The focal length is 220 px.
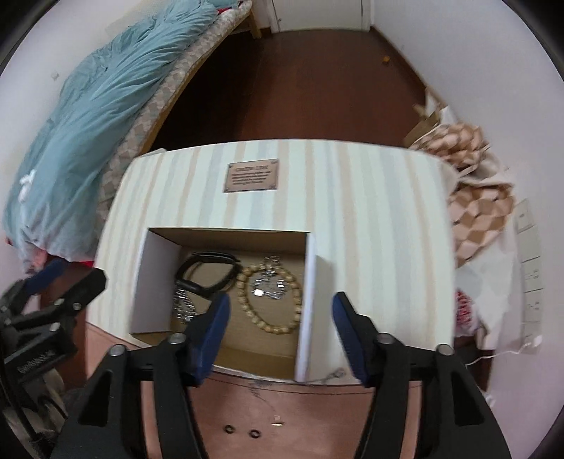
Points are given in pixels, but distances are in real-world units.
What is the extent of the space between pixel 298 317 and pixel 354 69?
1.430 metres

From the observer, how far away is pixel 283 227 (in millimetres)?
255

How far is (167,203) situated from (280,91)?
40.51 inches

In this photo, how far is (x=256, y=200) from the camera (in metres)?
0.272

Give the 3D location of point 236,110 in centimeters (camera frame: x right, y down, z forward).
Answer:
(-23.1, -68.4, 98.5)

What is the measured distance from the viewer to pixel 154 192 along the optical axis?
314 mm

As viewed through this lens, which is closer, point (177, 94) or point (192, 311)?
point (192, 311)

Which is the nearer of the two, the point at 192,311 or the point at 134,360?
the point at 134,360

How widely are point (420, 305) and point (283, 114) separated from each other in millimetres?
995

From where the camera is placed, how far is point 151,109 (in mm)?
447

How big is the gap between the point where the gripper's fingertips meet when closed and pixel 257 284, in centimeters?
11.1

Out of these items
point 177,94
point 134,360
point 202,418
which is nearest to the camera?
point 134,360

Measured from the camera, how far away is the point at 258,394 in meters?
0.200

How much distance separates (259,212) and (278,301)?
11.0cm

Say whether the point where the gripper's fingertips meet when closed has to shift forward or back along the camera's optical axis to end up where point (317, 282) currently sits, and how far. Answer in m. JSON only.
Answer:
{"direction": "forward", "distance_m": 0.100}

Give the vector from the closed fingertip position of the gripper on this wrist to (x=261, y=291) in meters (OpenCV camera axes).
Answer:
(-0.022, 0.019, 0.104)

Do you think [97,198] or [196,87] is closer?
[97,198]

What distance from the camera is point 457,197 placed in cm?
46.5

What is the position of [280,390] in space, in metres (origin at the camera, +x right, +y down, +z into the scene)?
(0.000, 0.165, 0.199)

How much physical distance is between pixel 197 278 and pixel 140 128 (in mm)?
469

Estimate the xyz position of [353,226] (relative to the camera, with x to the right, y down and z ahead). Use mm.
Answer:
(83, -16, 240)

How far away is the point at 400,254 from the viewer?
22.1 cm

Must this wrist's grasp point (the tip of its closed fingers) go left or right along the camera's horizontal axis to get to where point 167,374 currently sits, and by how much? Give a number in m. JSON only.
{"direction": "left", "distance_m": 0.038}

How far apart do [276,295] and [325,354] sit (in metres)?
0.084

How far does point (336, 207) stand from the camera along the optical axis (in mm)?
251

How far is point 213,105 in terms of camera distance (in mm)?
1040

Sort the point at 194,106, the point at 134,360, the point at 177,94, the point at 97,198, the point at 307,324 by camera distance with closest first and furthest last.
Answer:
the point at 134,360, the point at 307,324, the point at 97,198, the point at 177,94, the point at 194,106
